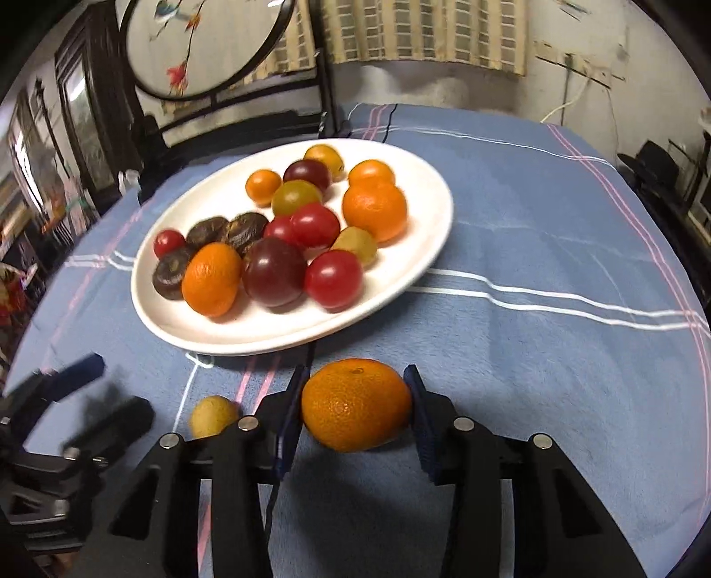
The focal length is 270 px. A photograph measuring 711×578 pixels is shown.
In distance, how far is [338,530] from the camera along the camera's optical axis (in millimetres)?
89

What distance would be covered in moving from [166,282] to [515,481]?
22.0 centimetres

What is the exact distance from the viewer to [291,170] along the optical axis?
8.10 inches

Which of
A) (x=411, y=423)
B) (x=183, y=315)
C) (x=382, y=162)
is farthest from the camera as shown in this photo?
(x=382, y=162)

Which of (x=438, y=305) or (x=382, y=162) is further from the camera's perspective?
(x=382, y=162)

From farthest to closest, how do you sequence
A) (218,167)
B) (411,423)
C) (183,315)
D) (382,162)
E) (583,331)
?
(218,167)
(382,162)
(183,315)
(583,331)
(411,423)

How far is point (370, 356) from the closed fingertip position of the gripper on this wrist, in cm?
1.5

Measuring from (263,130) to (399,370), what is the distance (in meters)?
0.36

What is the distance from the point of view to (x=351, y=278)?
0.446ft

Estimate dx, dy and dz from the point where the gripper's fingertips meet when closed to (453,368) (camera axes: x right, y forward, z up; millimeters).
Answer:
(48, 0, 3)

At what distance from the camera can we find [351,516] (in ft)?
0.30

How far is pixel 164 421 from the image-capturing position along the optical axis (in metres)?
0.12

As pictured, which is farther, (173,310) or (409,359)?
(173,310)

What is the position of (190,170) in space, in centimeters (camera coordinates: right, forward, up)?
(-27.7, 35.6, 22.1)

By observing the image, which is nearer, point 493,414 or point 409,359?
point 493,414

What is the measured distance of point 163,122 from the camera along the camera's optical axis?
90.2 cm

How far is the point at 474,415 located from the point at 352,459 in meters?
0.06

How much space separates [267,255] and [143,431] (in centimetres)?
10.9

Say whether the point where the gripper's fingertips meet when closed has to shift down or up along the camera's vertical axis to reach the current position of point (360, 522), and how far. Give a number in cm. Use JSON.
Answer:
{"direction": "down", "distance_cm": 5.9}

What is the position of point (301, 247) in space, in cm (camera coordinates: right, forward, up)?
(-3.4, 16.3, 3.4)

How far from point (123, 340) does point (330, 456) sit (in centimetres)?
19.3

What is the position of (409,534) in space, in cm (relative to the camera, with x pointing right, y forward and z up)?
(2.3, 8.4, -10.0)

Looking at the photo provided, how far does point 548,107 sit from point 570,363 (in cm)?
103.6

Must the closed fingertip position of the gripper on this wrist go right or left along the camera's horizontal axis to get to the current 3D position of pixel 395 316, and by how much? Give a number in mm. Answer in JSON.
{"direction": "right", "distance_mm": 20}

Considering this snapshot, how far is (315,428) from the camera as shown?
0.09 m

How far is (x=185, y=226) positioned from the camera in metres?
0.22

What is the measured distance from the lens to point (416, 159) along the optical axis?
210 mm
